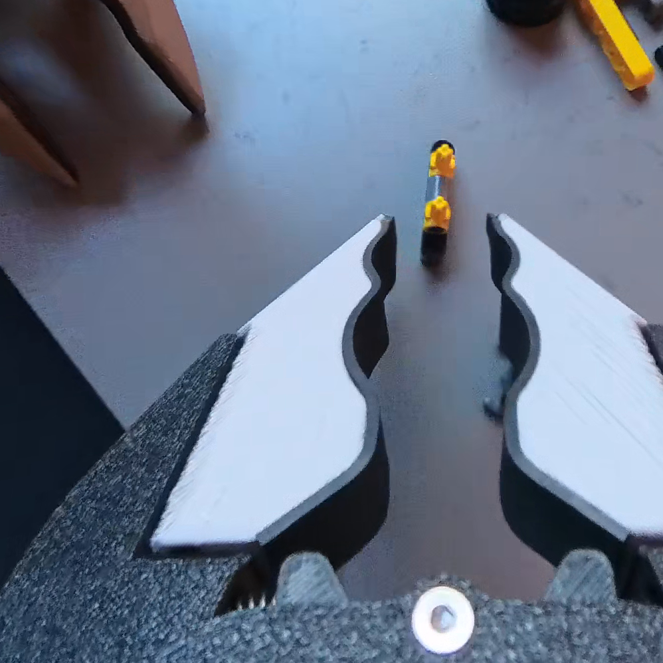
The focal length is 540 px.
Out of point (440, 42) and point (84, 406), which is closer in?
point (440, 42)
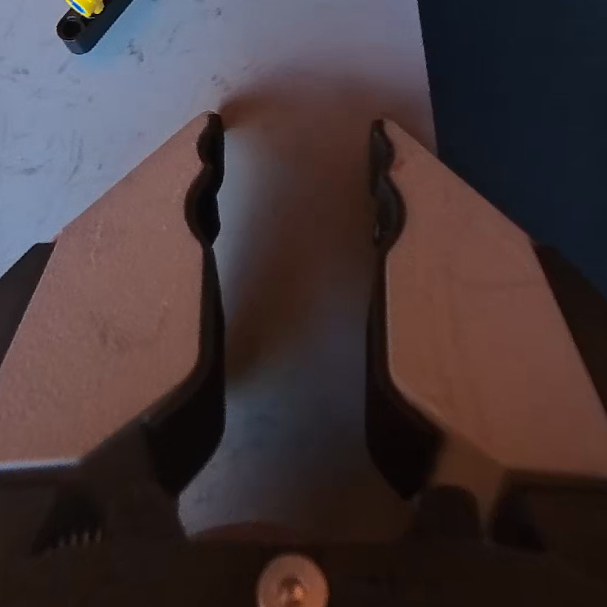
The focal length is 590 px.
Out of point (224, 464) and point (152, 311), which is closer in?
point (152, 311)
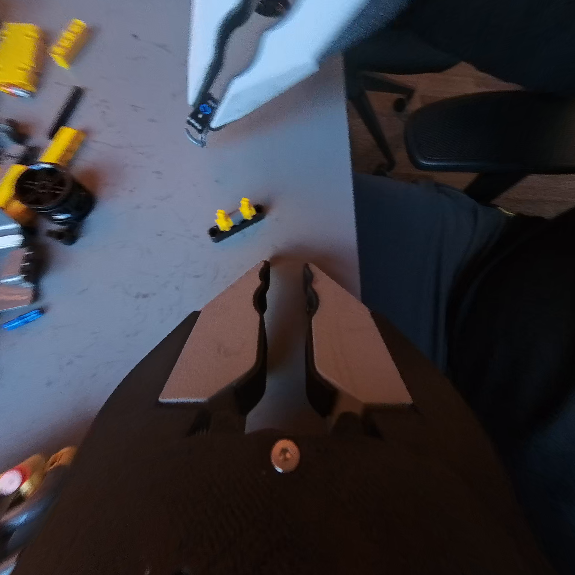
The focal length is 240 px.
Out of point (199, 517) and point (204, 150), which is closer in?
point (199, 517)
